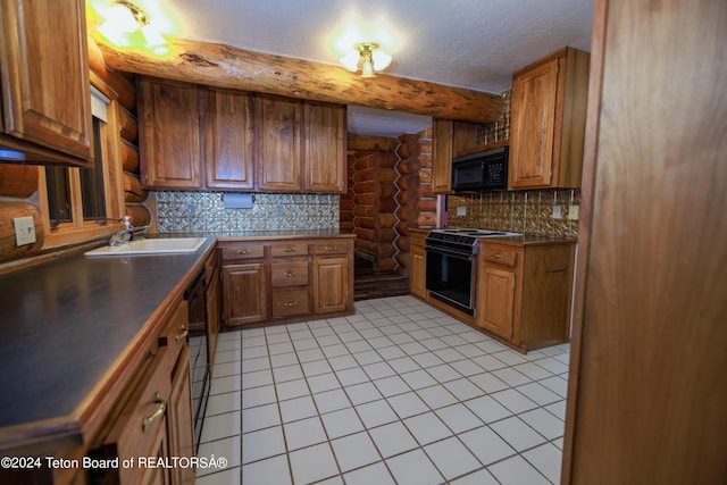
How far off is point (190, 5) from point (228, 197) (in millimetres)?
1682

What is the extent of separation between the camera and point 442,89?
3150 mm

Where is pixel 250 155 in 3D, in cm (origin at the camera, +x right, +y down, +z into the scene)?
(-111, -86, 311)

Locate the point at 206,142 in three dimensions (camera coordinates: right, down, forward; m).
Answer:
(-1.47, -0.93, 2.96)

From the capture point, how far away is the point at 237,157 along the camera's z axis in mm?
3068

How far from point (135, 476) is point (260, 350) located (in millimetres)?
1980

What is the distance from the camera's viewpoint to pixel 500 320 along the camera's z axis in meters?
2.67

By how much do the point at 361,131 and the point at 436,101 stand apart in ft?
7.38

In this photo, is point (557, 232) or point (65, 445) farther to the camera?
point (557, 232)

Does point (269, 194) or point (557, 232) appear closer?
point (557, 232)

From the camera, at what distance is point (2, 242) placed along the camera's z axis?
114cm

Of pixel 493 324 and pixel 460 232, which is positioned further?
pixel 460 232

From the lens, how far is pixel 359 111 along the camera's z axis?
4.16 metres

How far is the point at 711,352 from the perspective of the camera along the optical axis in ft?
1.91

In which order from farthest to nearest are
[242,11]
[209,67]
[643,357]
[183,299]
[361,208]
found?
[361,208]
[209,67]
[242,11]
[183,299]
[643,357]

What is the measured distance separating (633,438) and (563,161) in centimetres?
236

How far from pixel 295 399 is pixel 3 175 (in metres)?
1.67

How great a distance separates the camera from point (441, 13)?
2051mm

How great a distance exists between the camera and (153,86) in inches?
109

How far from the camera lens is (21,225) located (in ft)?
4.04

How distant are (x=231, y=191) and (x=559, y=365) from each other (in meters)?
3.24

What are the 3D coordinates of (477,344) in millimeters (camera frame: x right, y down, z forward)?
(959, 859, 2660)

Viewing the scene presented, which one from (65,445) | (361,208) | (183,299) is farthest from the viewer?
(361,208)
